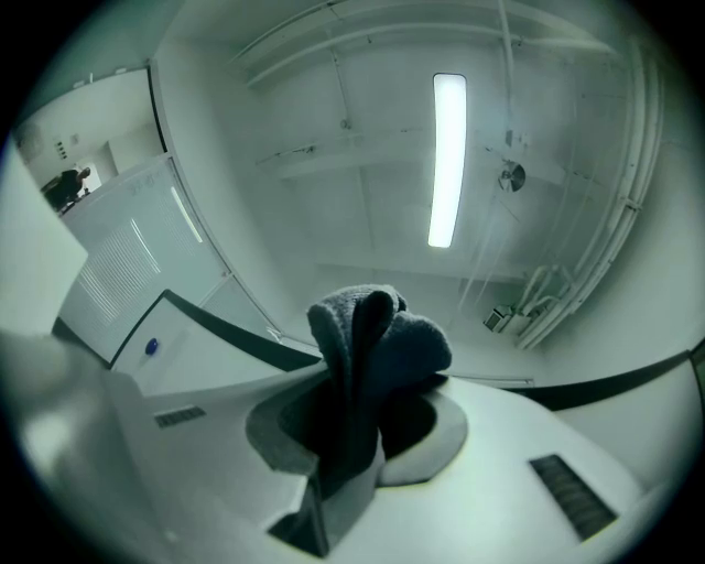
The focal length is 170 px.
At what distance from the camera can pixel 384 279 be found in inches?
106.65

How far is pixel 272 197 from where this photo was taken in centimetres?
187.5

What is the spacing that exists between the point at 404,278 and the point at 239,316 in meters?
2.395

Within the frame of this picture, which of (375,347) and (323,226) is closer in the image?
(375,347)

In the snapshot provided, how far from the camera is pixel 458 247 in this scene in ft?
6.546

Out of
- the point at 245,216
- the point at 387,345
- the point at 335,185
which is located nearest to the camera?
the point at 387,345

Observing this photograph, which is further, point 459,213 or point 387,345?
point 459,213

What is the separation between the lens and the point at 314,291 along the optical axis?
112.30 inches

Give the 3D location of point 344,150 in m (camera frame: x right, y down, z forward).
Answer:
(-0.151, -1.464, 1.576)

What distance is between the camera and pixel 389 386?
7.6cm

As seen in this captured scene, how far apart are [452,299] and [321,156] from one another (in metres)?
2.583

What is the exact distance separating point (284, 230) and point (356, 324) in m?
2.457

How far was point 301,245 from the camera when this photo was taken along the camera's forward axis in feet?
8.375

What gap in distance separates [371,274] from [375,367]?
2752 millimetres

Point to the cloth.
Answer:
[369, 343]

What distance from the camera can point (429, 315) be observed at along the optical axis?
2.180 m

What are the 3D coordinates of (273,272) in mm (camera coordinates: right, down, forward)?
(-1138, -115, 2110)

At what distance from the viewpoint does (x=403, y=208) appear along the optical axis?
1909 mm
